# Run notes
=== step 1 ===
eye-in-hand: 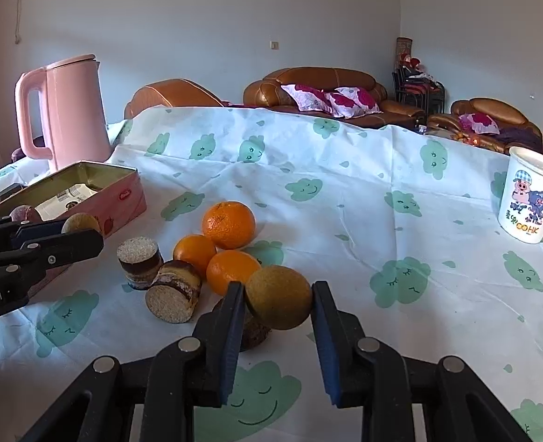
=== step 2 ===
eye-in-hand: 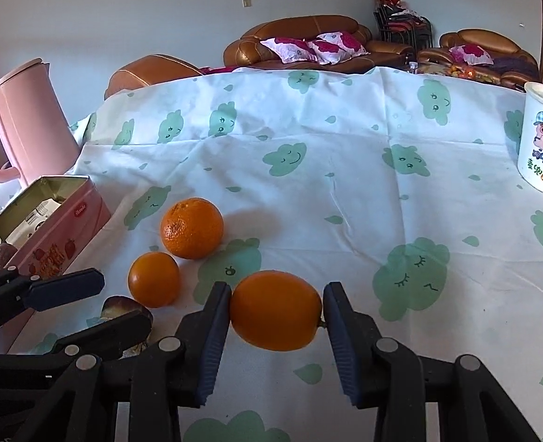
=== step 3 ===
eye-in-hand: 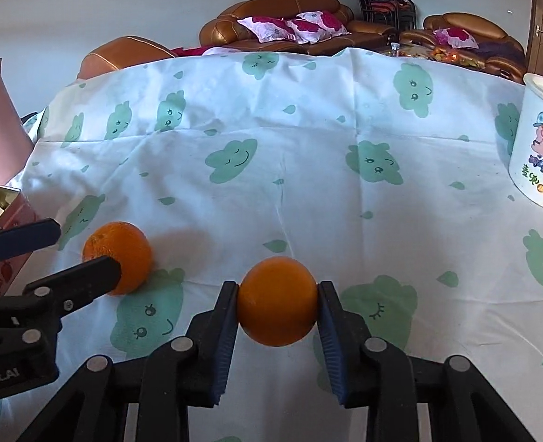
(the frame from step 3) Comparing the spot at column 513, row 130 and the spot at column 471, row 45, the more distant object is the spot at column 471, row 45.
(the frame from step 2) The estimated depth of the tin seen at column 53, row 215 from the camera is 200 mm.
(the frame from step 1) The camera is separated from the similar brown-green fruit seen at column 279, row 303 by 103 mm.
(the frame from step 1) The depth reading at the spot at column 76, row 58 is 355 mm.
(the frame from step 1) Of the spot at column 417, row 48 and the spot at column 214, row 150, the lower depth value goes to the spot at column 214, row 150.
